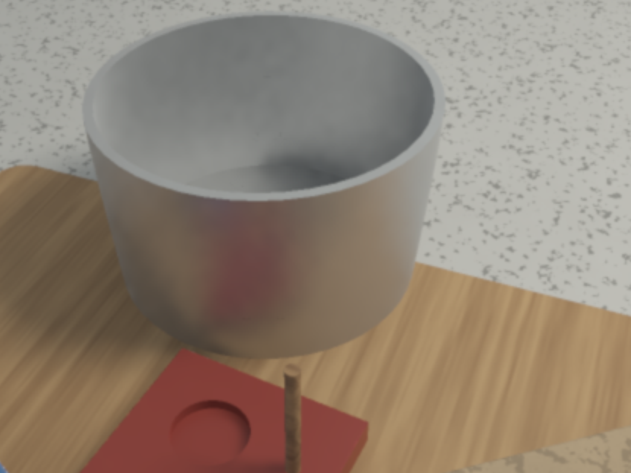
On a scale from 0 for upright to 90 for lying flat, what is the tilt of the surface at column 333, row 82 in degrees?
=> 3
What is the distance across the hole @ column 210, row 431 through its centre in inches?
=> 0.9
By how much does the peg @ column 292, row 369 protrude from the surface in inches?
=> 1.6
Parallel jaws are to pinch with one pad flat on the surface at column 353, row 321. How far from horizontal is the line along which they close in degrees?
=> 4
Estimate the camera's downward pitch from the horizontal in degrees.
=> 40
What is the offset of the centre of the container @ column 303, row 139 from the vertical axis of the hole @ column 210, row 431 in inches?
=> 3.6
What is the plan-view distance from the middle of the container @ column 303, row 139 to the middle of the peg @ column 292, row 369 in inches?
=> 4.1
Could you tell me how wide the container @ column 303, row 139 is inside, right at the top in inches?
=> 4.3
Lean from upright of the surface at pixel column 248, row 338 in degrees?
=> 4
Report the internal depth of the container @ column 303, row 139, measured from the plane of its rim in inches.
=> 2.5
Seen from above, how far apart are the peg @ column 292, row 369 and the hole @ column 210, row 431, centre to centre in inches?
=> 1.1
